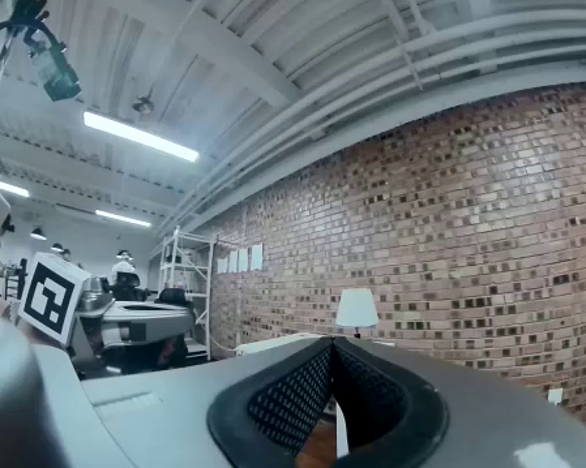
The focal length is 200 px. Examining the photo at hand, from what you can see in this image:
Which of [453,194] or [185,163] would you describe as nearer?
[453,194]

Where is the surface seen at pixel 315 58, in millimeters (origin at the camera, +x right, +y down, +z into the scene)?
(124, -1551, 1407)

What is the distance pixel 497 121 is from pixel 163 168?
14.200 ft

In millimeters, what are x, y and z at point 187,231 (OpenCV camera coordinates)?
(-2554, -73, 4636)

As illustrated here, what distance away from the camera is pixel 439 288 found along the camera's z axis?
0.934m

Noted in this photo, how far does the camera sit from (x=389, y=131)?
141.2 centimetres

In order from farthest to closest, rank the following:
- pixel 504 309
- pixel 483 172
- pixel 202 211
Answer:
pixel 202 211 > pixel 483 172 > pixel 504 309

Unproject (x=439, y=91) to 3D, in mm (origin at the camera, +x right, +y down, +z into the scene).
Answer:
(1130, -1202, 1131)

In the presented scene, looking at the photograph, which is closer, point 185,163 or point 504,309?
point 504,309

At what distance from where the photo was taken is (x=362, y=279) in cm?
132.0

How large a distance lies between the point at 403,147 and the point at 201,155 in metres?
2.767

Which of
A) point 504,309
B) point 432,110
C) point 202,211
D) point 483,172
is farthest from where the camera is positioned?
point 202,211

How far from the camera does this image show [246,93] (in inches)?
72.61

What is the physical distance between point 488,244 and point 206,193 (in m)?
3.454

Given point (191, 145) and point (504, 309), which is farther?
point (191, 145)

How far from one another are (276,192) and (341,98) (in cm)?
125.9

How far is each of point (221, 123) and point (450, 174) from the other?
2.494 m

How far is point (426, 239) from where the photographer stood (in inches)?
41.47

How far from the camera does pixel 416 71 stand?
0.977 metres

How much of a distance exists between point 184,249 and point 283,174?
2217 mm

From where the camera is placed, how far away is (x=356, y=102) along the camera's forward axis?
1.437 metres

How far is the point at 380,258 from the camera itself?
125.2 centimetres

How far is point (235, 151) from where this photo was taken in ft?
7.023
